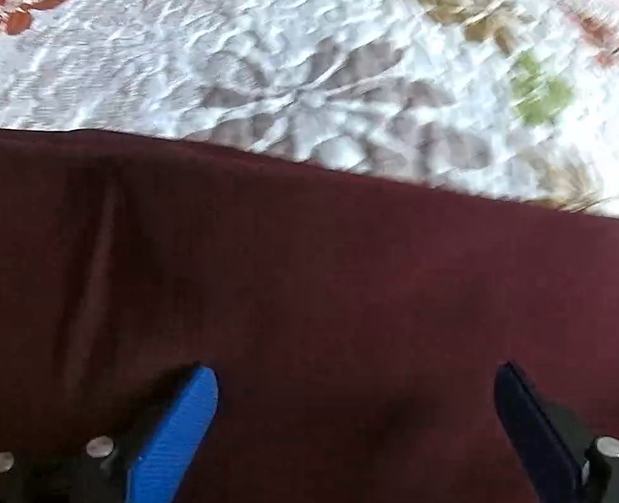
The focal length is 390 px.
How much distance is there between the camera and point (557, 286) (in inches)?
5.82

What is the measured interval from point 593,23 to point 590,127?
254 mm

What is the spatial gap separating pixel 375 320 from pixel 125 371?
0.289 ft

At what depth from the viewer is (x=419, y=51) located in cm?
21.3

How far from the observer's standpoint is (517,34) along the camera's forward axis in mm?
254

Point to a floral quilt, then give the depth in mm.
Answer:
[292,62], 191 mm

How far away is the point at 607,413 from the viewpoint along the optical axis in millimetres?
125

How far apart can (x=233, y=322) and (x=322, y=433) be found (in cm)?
4.7

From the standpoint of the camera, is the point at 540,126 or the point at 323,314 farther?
the point at 540,126

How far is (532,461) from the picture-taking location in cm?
7.6

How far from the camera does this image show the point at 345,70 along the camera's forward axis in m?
0.194

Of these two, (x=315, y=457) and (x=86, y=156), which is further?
(x=86, y=156)

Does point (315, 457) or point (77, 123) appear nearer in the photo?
point (315, 457)

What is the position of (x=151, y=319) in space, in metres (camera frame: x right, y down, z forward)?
(-0.054, 0.022, 0.123)

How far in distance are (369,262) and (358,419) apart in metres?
0.056

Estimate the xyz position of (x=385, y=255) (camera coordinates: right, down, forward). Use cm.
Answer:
(2.8, 0.2, 14.2)

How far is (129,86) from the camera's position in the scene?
0.566 feet

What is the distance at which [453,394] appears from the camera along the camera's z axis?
0.410 feet
